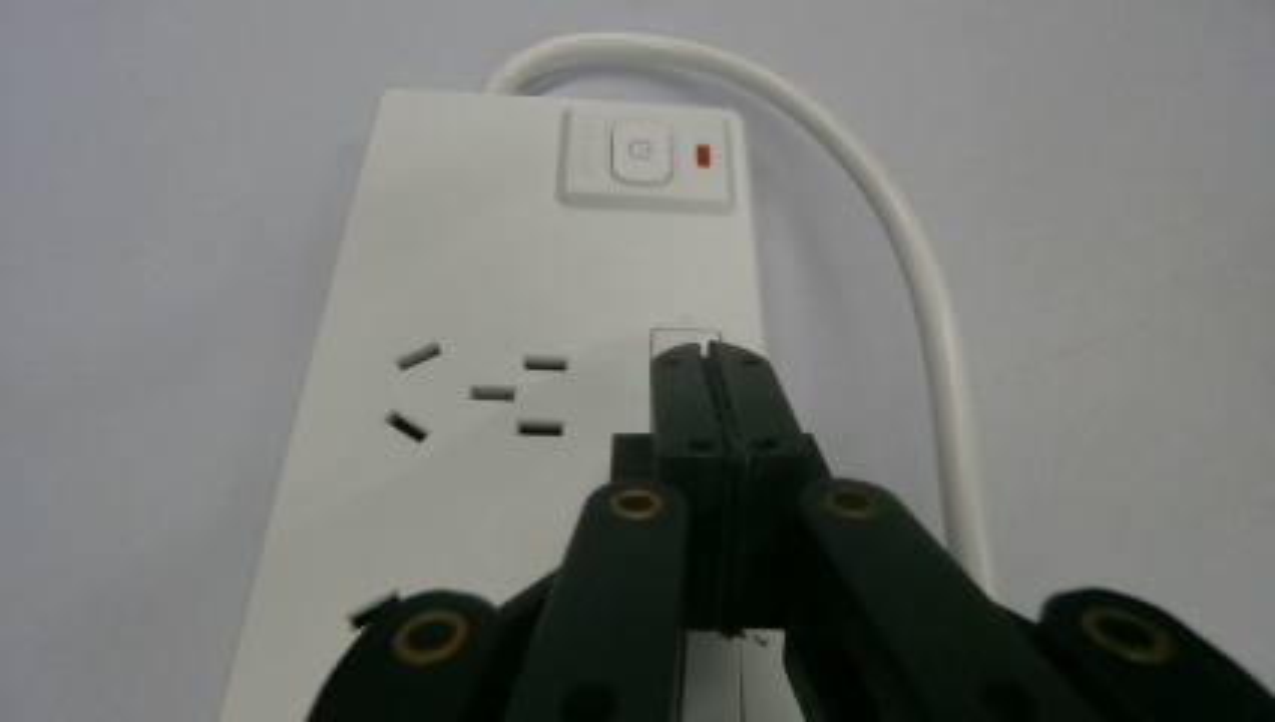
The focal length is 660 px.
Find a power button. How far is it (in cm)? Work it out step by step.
Pixel: (639, 136)
Edges: (611, 153), (672, 153)
Apparent size = 672 - 611 = 61 px
Actual size ≈ 1.3 cm
Depth = focal length · actual size / apparent size = 660 · 1.3 / 61 = 14.1 cm
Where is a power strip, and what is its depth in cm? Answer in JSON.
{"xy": [545, 248], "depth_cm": 13.3}
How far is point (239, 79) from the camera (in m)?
0.181
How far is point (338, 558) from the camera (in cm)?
10.4
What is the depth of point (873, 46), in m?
0.206
